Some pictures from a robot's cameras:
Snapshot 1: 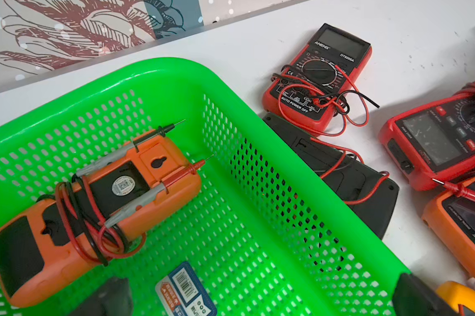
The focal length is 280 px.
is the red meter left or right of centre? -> right
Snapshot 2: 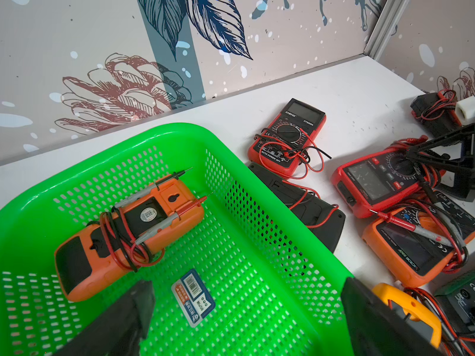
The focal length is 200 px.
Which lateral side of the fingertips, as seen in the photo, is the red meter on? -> right
